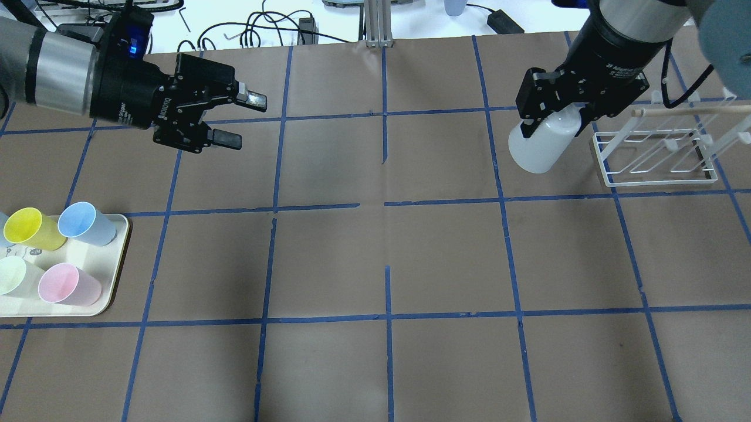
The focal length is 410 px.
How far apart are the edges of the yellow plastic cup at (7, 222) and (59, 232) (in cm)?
11.7
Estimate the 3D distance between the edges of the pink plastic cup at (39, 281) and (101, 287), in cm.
10.0
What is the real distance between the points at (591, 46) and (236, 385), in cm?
75.4
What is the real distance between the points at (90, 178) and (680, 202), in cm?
129.8
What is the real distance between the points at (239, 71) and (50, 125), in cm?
49.1
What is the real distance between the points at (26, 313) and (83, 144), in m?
0.405
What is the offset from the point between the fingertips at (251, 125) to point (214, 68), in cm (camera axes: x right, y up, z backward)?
-1.4, 4.4, 8.5
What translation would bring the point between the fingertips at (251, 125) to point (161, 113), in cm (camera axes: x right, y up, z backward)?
-8.7, 0.2, 5.7
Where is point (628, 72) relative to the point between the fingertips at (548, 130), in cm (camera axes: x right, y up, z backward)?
1.7, 2.9, 14.7
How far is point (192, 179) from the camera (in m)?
0.941
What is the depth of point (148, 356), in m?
0.777
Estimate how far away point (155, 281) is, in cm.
83.7
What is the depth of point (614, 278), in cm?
79.4
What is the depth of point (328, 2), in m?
1.231
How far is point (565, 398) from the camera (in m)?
0.714
